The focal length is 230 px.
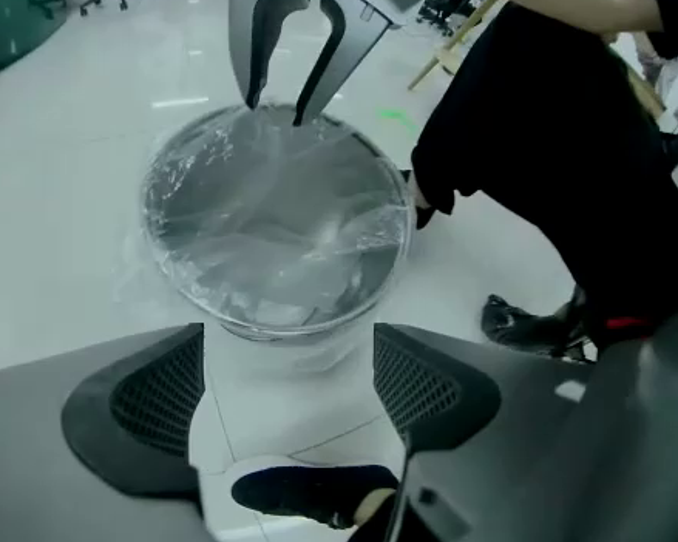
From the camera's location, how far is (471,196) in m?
0.79

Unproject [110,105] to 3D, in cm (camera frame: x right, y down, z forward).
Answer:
(-70.4, -49.2, 38.6)

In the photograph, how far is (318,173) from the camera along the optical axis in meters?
0.26

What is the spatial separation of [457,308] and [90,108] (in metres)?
1.25

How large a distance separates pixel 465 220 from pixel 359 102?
586 millimetres

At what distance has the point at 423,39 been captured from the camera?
5.240 ft

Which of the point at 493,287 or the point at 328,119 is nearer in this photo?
the point at 328,119

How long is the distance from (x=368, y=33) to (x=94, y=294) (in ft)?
1.86

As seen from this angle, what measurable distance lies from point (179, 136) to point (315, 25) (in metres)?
1.64

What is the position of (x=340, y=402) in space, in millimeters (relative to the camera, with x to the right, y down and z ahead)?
(10, 249, 437)

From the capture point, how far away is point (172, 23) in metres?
0.59

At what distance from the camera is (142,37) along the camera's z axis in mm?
495

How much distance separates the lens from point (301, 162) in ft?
0.81

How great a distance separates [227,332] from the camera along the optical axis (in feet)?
1.30

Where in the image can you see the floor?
[20,184]

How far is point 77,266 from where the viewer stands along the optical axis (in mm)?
297

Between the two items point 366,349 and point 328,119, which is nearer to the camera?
point 328,119

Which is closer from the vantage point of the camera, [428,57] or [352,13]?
[352,13]

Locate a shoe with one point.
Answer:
(312, 494)
